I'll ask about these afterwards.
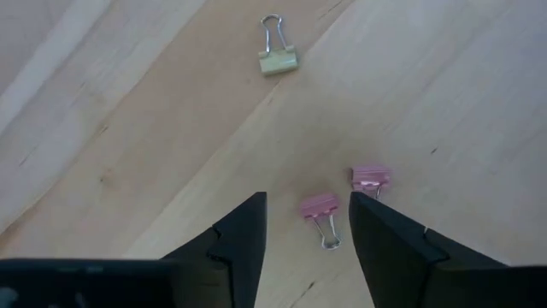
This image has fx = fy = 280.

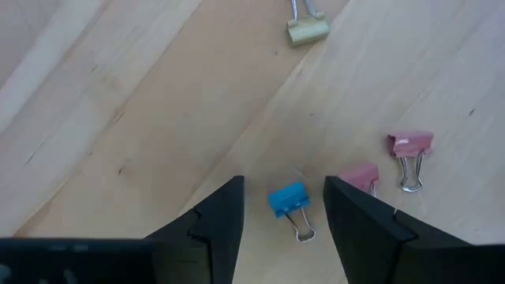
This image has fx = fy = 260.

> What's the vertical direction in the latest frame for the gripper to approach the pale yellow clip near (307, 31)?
Up.
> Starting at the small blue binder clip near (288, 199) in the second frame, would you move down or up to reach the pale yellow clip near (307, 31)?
Up.
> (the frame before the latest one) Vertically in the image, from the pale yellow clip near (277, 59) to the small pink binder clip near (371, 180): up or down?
Down.
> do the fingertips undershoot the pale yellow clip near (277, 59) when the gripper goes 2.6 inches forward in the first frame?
Nope.
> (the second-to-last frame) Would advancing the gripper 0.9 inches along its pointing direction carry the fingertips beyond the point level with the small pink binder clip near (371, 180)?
Yep.
